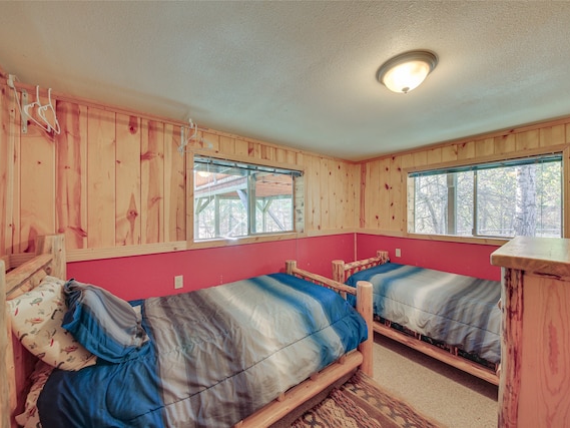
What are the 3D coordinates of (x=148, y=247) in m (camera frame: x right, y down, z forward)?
(-1.19, 0.29, 2.12)

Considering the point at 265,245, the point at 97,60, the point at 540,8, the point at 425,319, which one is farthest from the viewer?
the point at 265,245

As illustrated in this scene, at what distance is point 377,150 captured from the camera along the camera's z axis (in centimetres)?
314

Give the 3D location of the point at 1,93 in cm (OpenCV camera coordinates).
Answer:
(-174, -74, 153)

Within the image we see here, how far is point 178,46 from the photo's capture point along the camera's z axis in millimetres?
1233

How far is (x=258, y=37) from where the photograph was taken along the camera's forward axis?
115 centimetres

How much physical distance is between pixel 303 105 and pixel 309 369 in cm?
191

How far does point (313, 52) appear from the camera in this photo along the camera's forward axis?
4.09 ft

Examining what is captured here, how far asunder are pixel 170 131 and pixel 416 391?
9.92 feet

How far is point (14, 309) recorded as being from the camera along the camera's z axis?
104cm

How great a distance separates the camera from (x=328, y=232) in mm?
3434

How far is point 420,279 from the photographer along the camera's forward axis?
2479 mm

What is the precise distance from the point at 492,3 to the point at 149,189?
248 centimetres

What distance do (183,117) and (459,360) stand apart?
311 cm

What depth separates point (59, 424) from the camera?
98cm

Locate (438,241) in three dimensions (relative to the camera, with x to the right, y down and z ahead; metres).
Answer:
(1.94, 0.34, 2.84)

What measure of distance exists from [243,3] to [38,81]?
5.16ft

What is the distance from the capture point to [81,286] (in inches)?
52.3

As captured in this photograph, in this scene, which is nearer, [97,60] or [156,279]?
[97,60]

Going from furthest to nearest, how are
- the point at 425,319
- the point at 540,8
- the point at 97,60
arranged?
1. the point at 425,319
2. the point at 97,60
3. the point at 540,8

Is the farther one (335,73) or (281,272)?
(281,272)

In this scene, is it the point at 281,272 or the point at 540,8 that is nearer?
the point at 540,8

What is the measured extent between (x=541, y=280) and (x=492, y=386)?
6.94 feet
